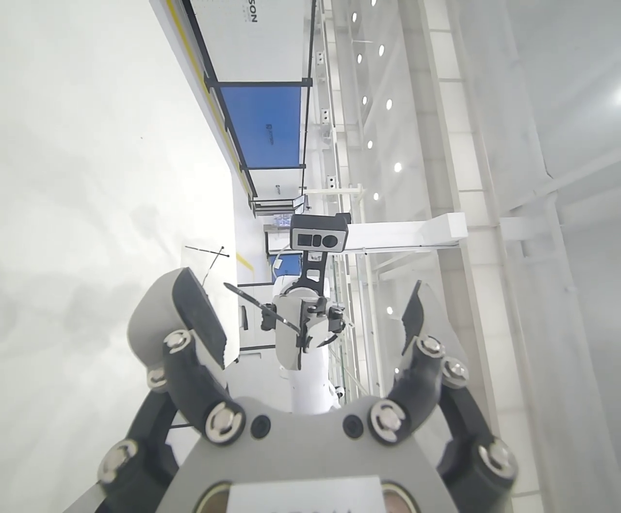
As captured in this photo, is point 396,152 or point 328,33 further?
point 328,33

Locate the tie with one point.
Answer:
[257, 303]

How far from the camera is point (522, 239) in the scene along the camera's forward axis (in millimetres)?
2775

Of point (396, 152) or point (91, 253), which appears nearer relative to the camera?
point (91, 253)

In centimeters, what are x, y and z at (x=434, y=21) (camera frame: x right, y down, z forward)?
(225.4, -445.6, 377.3)

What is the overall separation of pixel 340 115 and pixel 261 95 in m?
5.07

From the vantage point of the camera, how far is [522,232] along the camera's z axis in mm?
2772

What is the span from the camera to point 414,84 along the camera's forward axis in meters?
4.37

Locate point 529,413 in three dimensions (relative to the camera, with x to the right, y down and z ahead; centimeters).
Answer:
(266.1, 170.6, 253.8)

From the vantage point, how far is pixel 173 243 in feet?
1.11

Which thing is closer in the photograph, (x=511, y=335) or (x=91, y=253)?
(x=91, y=253)

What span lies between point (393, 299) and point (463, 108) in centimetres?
378.7

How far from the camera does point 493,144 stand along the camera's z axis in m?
3.25

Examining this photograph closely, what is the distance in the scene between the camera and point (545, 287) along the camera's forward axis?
2490mm

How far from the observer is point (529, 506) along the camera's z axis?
2.30 m

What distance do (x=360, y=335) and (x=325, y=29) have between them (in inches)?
324.08

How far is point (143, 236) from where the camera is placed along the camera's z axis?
0.888ft

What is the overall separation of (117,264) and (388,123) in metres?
6.35
